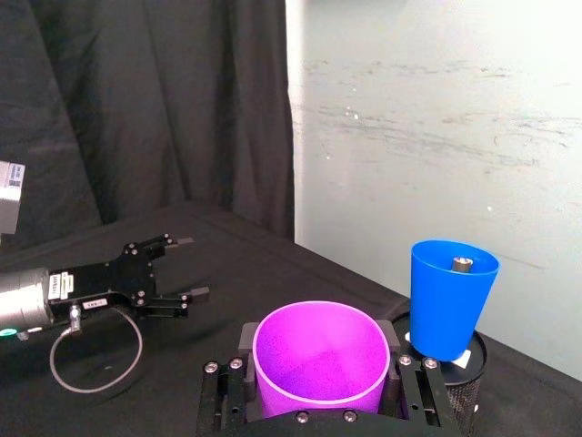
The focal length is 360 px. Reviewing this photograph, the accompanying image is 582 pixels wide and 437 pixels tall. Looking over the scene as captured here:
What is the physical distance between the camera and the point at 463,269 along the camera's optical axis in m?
0.286

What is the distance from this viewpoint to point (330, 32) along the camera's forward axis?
805mm

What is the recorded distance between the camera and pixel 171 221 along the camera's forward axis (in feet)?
2.563

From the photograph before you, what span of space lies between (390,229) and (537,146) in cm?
35.6

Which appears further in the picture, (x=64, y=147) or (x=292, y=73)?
(x=292, y=73)

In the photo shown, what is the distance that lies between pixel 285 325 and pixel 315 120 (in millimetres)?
825

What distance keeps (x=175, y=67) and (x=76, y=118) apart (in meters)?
0.225

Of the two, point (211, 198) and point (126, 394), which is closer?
point (126, 394)

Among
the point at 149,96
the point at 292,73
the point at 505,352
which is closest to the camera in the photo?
the point at 505,352

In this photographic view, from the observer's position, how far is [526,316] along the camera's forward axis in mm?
692

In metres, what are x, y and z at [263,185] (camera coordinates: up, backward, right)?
(0.092, -0.981, -0.074)

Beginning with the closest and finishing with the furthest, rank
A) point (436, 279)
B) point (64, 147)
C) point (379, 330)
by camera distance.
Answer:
point (379, 330) < point (436, 279) < point (64, 147)

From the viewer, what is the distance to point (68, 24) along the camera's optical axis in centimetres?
63.6

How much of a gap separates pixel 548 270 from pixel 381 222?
1.151 feet

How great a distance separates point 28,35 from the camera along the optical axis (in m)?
0.601

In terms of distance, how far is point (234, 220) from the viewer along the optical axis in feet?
2.547

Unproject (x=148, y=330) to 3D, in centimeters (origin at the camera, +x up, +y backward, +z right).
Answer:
(-14.8, -47.3, -18.8)

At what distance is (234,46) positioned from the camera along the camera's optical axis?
0.816 meters

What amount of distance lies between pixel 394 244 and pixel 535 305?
0.308 m

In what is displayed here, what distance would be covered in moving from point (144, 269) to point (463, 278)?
31.2 centimetres

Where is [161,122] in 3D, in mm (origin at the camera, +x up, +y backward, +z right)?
(212, -784, -283)

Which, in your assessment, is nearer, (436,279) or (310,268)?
(436,279)

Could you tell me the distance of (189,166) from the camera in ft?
2.831
